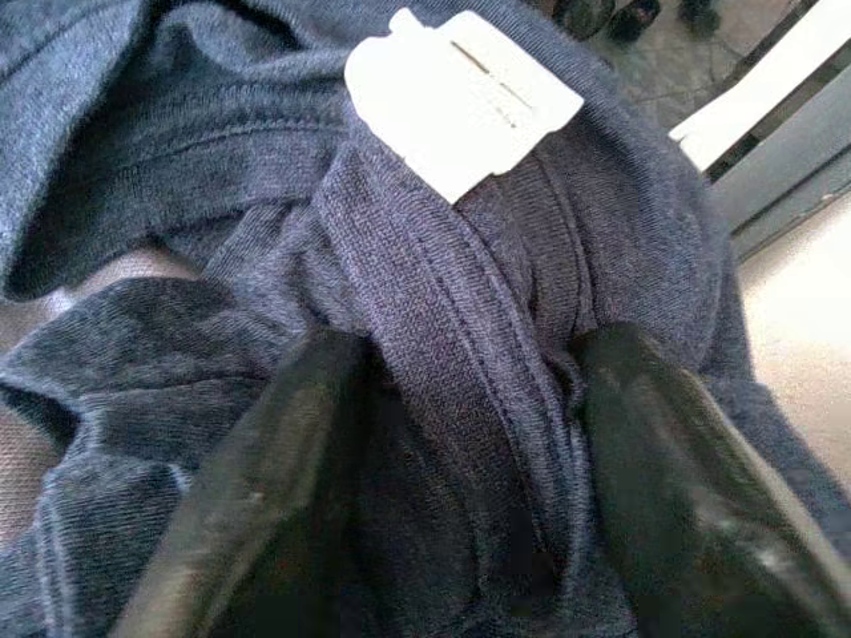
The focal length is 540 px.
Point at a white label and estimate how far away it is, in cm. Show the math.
Pixel: (459, 101)
Edge pixels: (389, 33), (523, 158)
Size in pixels = sqrt((523 - 389)^2 + (158 - 33)^2) = 183 px
Physical size ≈ 3.1 cm
Distance = focal length * physical size / size in pixels = 540 * 3.1 / 183 = 9.1 cm
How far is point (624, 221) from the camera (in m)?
0.10
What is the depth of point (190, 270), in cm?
10.5
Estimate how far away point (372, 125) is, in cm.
8.9
